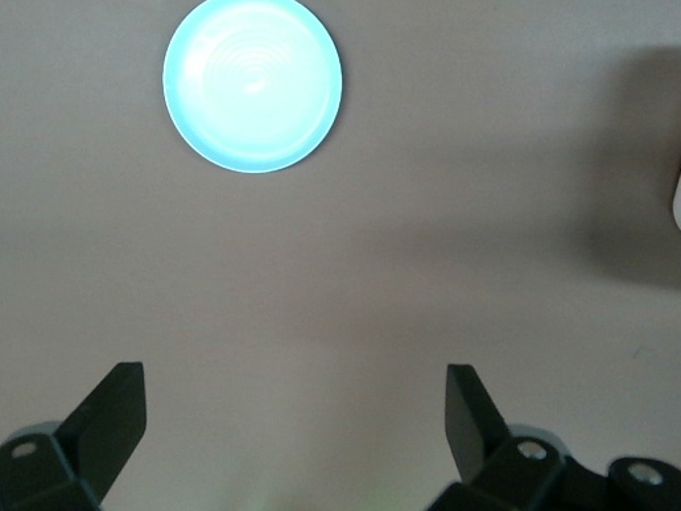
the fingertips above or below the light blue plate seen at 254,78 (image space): Below.
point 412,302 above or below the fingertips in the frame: Above.
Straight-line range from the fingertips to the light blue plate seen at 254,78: 428 mm.
